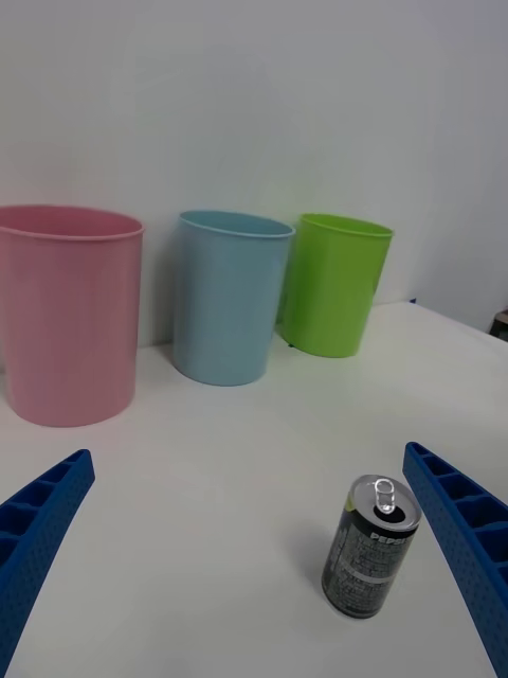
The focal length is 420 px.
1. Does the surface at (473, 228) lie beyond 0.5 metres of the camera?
Yes
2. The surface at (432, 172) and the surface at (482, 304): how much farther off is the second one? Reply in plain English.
Just about 0.468 metres.
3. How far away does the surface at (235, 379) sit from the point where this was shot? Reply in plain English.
Maybe 0.606 metres.
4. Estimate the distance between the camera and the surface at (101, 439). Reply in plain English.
Depth: 0.472 metres.
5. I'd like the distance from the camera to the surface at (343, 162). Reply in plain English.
Approximately 0.761 metres.
